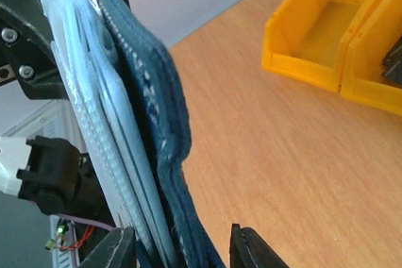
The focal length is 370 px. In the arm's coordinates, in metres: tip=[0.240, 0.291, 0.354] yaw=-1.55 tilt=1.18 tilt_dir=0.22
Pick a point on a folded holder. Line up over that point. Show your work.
Folded holder: pixel (155, 165)
Where the gripper would land: (183, 246)
Error right in the image ≈ 0.002 m
Error up in the image ≈ 0.012 m
Image right, in the arm's axes = (cos(yaw), sin(yaw)) = (cos(-1.55), sin(-1.55)) = (0.021, -1.000)
Image up, in the arm's axes = (-sin(yaw), cos(yaw)) = (1.000, 0.021)
Move = error right · image right + error up · image up = 0.002 · (0.021, -1.000) + 0.012 · (1.000, 0.021) = (0.012, -0.002) m
Goal = tip + move = (0.240, 0.291) + (0.012, -0.002) = (0.252, 0.289) m
Distance to move = √(0.012² + (-0.002)²) = 0.012 m
Lined up to begin with (within 0.02 m)? 0.012 < 0.02, so yes
